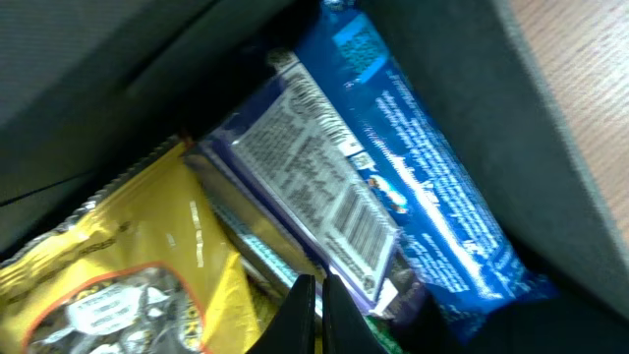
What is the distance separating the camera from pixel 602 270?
0.372 ft

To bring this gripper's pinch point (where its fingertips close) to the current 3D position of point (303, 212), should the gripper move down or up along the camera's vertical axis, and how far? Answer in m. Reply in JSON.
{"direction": "up", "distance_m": 0.023}

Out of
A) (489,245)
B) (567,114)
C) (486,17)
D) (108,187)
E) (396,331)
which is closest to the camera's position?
(486,17)

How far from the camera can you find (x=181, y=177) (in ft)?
0.311

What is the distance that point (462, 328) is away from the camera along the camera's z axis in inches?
6.44

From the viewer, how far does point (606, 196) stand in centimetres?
19.5

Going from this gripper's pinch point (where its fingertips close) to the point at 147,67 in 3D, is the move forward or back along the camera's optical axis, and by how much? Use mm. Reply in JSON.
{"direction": "back", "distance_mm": 29}

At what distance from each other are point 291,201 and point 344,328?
40 mm

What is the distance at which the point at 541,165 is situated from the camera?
0.327 feet

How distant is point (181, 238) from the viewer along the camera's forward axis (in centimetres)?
9.7

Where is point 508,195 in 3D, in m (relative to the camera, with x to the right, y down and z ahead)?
(0.079, 0.007, 0.131)

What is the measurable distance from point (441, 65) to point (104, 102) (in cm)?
9.6

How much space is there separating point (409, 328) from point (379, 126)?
0.109m

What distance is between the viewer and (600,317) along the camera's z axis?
134 millimetres

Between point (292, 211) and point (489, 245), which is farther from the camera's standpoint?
point (489, 245)

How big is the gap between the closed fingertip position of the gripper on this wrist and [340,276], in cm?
0.9

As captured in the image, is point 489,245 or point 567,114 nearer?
point 489,245

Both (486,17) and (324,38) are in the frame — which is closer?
(486,17)

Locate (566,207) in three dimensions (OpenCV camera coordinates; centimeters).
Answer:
(8.2, 1.0, 10.4)

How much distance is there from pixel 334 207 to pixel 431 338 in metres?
0.117

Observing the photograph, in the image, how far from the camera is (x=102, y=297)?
4.08 inches

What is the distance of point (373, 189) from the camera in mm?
119

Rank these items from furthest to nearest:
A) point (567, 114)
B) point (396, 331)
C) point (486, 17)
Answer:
1. point (567, 114)
2. point (396, 331)
3. point (486, 17)

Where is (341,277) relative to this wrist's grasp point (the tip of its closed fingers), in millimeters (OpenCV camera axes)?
(8, -3, 3)

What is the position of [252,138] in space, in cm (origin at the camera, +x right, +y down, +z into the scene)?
(-1.8, -1.1, 8.7)

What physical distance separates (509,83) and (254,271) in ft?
0.343
